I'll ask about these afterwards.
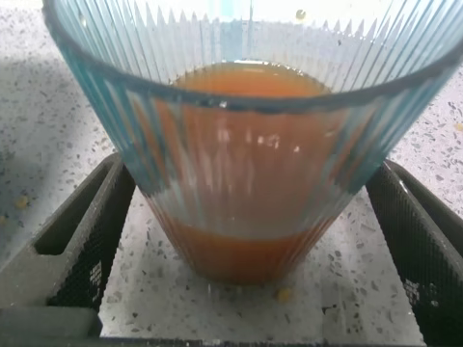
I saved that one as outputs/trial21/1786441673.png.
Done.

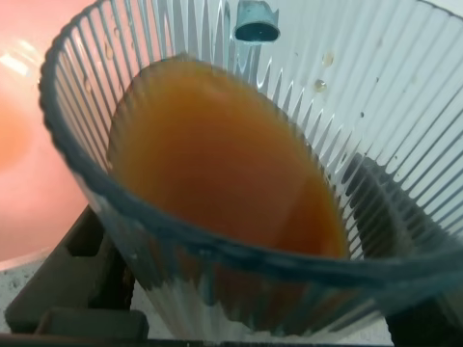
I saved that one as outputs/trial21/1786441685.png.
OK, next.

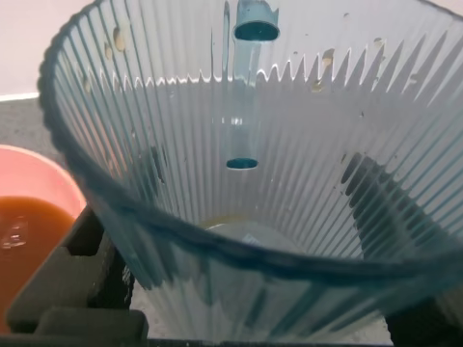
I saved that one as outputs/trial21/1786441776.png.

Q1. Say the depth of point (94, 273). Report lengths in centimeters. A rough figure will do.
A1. 7

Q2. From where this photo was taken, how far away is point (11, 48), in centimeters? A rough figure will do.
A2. 27

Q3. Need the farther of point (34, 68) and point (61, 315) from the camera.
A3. point (34, 68)

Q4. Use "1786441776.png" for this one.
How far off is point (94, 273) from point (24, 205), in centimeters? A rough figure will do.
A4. 18

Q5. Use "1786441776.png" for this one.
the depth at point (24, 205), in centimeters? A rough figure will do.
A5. 21

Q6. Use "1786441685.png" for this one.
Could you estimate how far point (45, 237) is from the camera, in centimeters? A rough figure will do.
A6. 12

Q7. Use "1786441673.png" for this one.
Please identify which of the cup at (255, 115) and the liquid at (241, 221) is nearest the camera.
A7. cup

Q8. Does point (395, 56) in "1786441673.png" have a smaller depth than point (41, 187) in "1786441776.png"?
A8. yes

